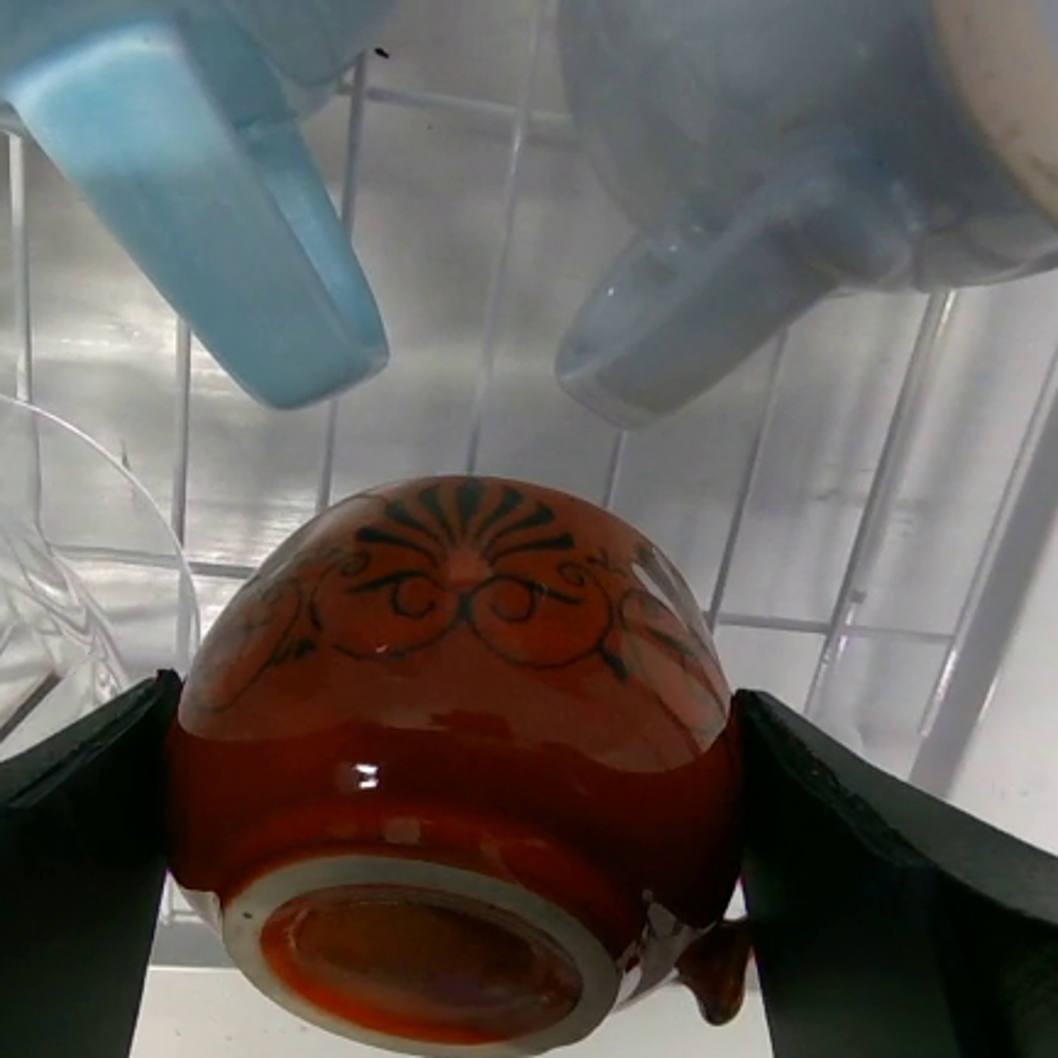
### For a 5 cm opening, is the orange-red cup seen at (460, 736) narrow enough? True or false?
False

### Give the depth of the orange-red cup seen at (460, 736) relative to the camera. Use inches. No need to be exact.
4 in

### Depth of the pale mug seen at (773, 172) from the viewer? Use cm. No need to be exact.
10 cm

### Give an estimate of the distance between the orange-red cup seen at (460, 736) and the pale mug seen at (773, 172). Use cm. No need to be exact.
7 cm

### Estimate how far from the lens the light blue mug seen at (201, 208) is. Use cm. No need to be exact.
8 cm

